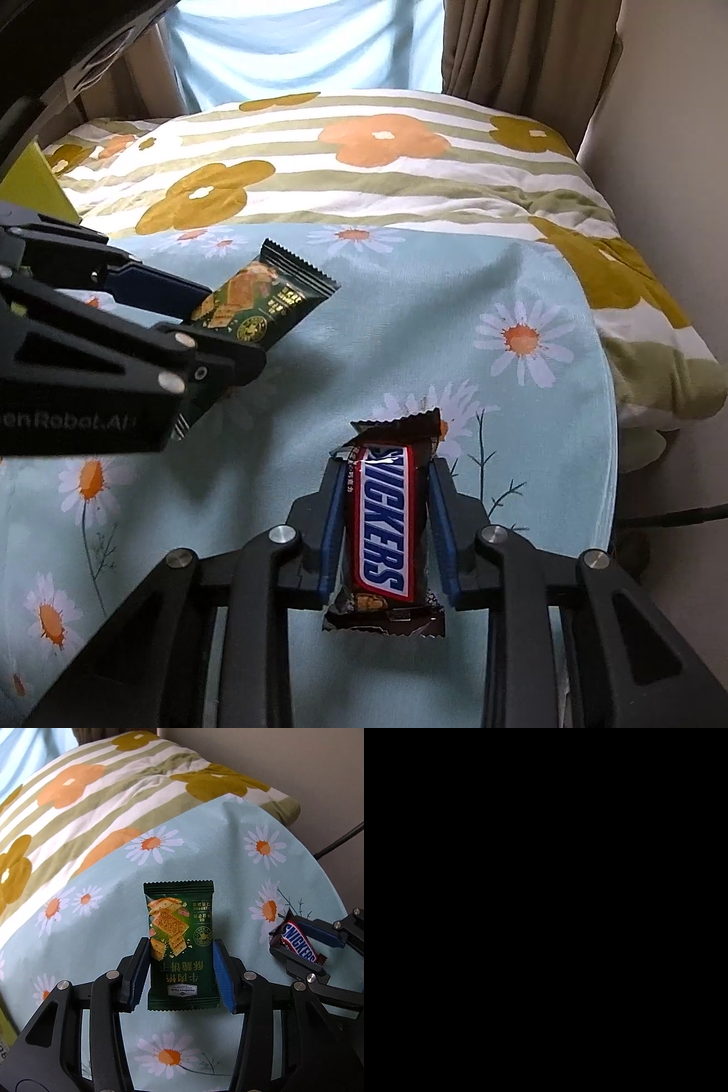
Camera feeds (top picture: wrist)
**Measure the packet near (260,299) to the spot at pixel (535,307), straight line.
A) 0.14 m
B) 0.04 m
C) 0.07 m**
A

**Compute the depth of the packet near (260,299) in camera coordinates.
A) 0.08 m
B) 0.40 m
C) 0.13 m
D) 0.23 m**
C

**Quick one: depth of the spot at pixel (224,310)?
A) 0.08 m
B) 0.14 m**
B

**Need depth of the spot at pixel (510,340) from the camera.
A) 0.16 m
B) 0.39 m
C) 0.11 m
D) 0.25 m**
A

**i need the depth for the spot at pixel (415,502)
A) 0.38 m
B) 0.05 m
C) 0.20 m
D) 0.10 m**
D

